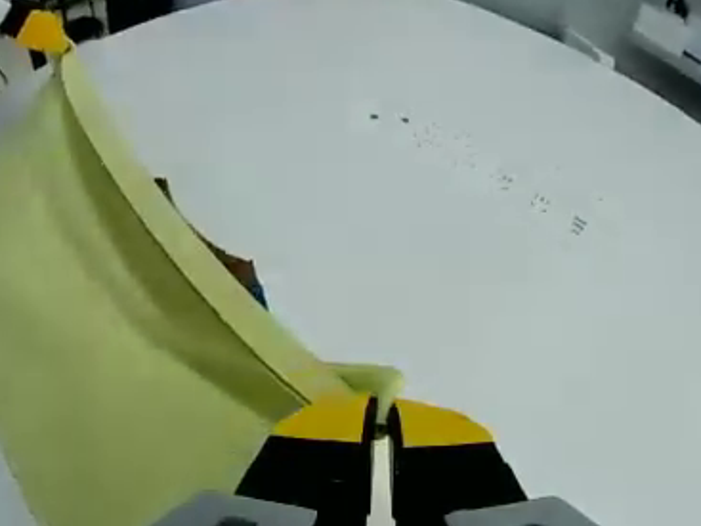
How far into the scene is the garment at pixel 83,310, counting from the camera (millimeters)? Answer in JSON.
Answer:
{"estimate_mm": 193}
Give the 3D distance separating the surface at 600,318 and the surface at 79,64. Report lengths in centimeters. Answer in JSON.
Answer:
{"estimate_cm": 44.7}
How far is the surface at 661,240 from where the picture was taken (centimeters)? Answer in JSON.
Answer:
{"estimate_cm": 32.6}
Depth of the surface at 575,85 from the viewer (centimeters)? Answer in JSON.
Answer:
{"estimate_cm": 53.8}
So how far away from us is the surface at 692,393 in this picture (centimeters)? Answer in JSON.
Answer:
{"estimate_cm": 22.2}
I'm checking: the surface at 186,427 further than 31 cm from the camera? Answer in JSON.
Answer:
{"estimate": false}
